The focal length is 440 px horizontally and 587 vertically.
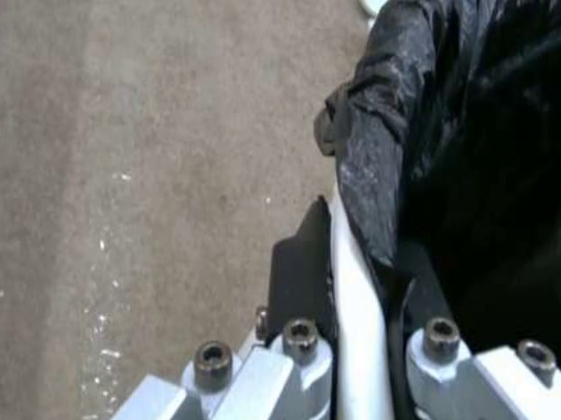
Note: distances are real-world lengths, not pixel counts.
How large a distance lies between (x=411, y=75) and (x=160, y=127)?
0.55m

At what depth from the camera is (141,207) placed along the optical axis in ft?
1.83

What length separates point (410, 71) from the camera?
128 mm

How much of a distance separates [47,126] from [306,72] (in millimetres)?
403

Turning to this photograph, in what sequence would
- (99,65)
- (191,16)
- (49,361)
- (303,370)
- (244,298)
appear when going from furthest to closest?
(191,16), (99,65), (244,298), (49,361), (303,370)

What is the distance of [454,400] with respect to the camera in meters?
0.08

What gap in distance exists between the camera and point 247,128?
2.182ft

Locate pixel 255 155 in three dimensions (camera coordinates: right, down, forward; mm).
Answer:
(-36, -60, 640)

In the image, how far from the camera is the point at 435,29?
0.14m

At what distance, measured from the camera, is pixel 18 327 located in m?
0.46

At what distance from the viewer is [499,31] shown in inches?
5.93

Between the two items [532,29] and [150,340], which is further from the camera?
[150,340]

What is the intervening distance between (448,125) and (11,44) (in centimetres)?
69.1

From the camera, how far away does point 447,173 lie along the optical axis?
173mm

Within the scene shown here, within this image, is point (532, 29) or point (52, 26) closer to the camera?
point (532, 29)

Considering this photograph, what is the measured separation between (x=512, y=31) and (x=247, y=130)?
0.53 meters

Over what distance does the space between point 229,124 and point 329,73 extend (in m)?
0.21

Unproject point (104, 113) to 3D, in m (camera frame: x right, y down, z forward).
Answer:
(-0.245, -0.101, 0.625)

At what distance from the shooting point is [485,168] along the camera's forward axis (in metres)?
0.18

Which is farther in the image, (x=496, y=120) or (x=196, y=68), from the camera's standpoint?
(x=196, y=68)

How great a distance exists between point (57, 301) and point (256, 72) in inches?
16.09

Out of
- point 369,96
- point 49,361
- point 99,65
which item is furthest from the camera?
point 99,65

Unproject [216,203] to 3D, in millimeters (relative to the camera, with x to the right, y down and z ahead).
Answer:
(-83, -6, 583)
